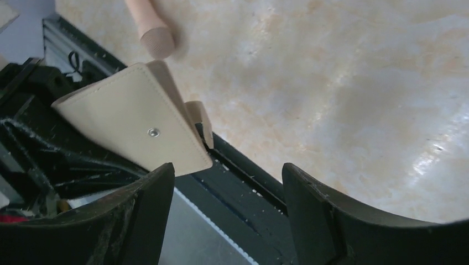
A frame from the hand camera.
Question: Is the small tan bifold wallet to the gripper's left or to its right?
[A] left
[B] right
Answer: [A] left

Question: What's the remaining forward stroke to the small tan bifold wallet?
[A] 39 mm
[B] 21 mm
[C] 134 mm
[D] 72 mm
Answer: [A] 39 mm

